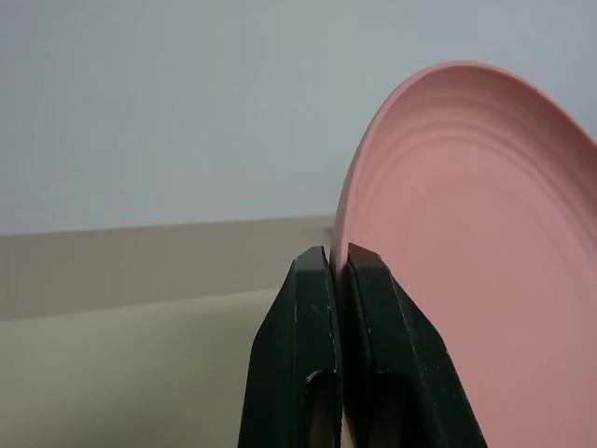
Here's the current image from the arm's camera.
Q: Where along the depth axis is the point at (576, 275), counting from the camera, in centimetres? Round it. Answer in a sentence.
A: The camera is separated from the point at (576, 275) by 18 centimetres.
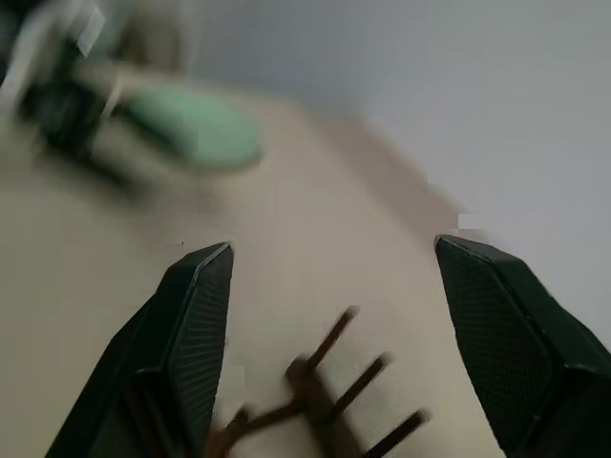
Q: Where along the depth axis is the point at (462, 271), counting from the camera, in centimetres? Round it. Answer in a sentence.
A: The camera is separated from the point at (462, 271) by 9 centimetres.
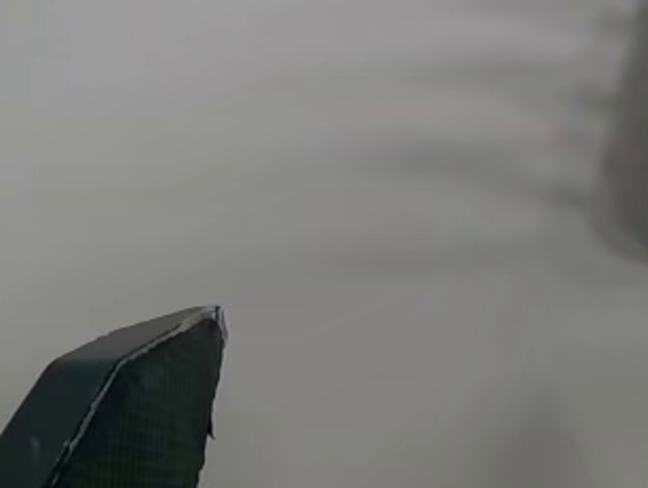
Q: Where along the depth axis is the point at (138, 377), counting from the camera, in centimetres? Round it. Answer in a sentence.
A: The camera is separated from the point at (138, 377) by 8 centimetres.
